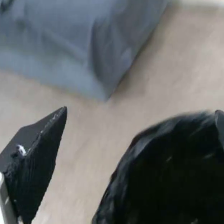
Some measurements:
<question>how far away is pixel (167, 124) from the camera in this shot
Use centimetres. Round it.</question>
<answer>25 centimetres.</answer>
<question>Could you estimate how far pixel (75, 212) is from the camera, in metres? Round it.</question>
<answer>0.49 metres.</answer>
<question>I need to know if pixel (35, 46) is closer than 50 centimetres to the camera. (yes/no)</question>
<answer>No.</answer>
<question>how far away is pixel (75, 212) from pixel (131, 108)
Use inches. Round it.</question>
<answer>13 inches.</answer>
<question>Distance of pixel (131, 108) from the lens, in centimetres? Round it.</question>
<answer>67 centimetres.</answer>
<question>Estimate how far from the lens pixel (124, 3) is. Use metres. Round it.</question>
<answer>0.58 metres.</answer>
